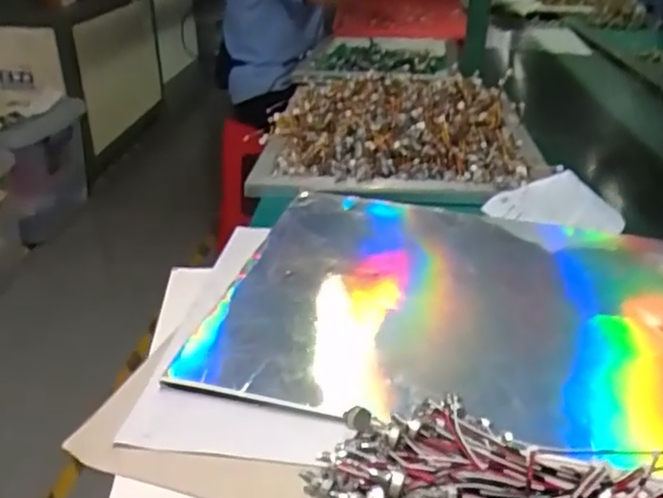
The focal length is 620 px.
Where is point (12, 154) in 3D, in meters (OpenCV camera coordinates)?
(-0.976, -0.288, 1.891)

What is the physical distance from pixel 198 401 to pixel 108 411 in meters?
0.07

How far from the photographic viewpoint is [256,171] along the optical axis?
84.3 centimetres

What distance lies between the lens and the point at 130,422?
45.3 cm

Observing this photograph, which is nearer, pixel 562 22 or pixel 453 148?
pixel 453 148

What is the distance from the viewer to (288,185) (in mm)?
796

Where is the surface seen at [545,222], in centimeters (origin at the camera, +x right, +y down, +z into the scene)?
(26.4, -3.3, 75.6)

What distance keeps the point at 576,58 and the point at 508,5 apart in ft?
1.95

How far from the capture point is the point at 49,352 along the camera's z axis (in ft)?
5.88

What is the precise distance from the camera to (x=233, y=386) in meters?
0.48

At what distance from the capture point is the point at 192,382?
490 millimetres

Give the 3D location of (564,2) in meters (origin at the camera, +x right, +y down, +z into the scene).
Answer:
(0.786, -0.832, 2.075)

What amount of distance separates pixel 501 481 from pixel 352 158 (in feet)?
1.76

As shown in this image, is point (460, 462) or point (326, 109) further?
point (326, 109)

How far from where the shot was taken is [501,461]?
0.38 metres

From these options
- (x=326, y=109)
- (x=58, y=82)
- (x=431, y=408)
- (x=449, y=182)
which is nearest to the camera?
(x=431, y=408)

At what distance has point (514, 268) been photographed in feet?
2.11

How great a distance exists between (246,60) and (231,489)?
145.8 cm

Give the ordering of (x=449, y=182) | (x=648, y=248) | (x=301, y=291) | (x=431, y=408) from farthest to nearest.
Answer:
(x=449, y=182)
(x=648, y=248)
(x=301, y=291)
(x=431, y=408)

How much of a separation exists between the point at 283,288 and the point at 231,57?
1.25 metres

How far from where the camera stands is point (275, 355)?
0.52 meters

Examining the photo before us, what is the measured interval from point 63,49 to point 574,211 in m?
1.92

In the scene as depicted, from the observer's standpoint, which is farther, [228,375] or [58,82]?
[58,82]
